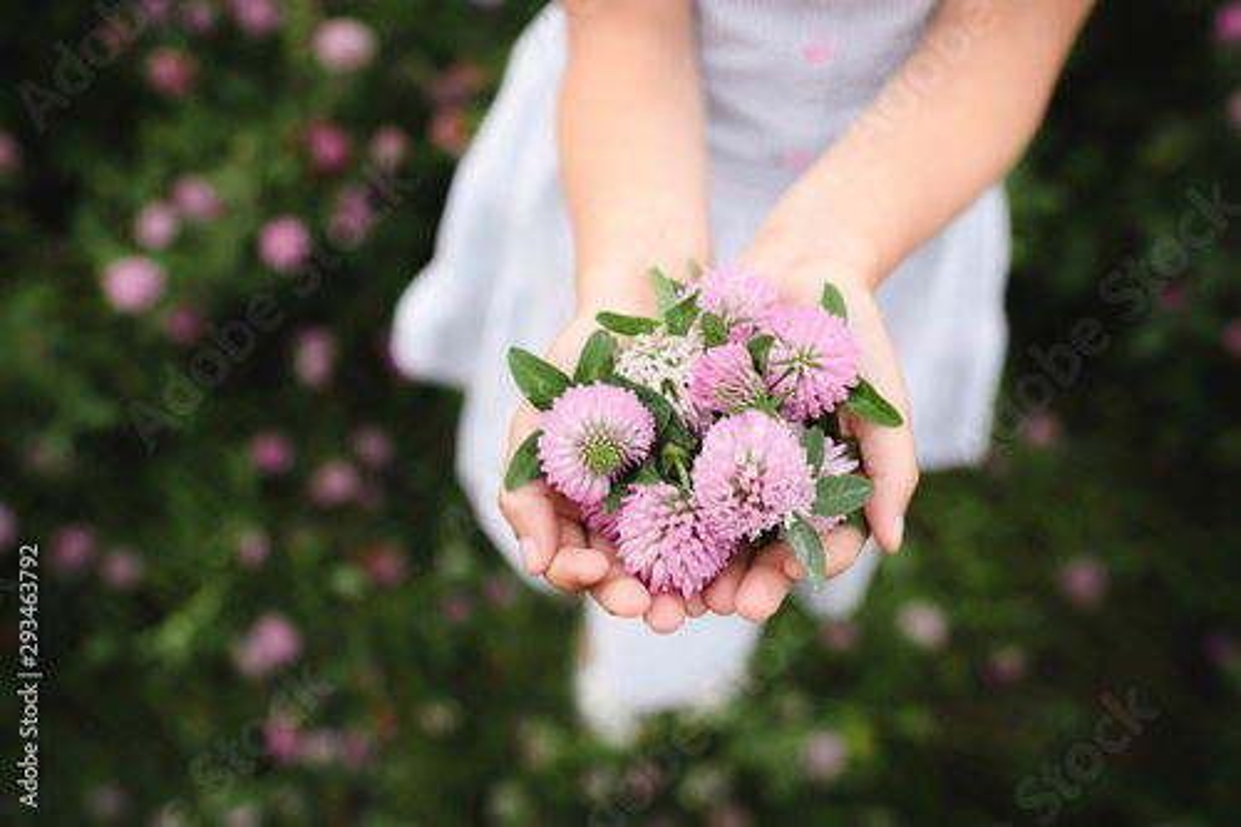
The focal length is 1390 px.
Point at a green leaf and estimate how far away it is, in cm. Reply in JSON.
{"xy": [658, 411], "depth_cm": 41.6}
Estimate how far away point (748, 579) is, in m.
0.42
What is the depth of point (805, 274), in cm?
44.6
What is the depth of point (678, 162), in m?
0.47
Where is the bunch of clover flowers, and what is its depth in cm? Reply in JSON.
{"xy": [703, 428], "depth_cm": 42.8}
